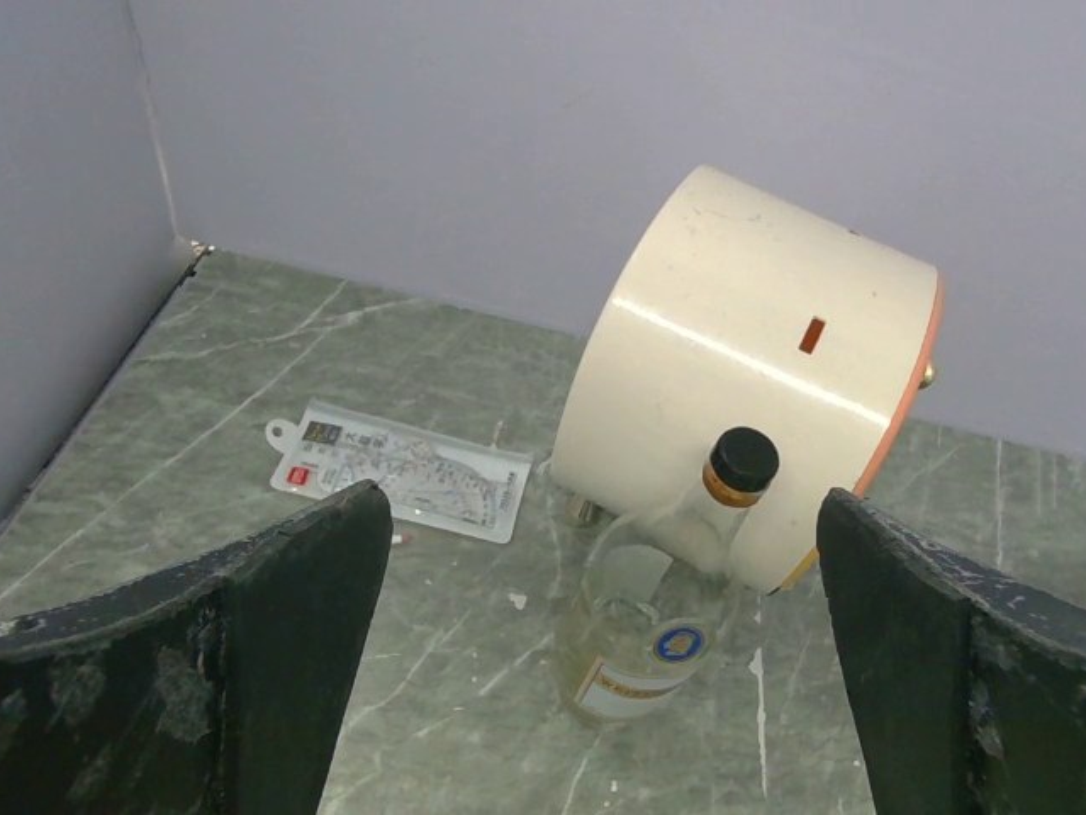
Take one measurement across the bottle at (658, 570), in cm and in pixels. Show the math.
Real size ≈ 7.8 cm
Edges: (597, 543), (735, 604)
Size in the image = √((735 - 597)² + (604 - 543)²) = 151 px
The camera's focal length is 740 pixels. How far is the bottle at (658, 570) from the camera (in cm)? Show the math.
Distance = focal length × real size / size in the image = 740 × 7.8 / 151 = 38.2 cm
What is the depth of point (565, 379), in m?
0.650
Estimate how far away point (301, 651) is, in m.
0.106
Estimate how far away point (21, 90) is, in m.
0.432
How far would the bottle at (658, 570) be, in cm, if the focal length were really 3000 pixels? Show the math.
Distance = focal length × real size / size in the image = 3000 × 7.8 / 151 = 155.0 cm
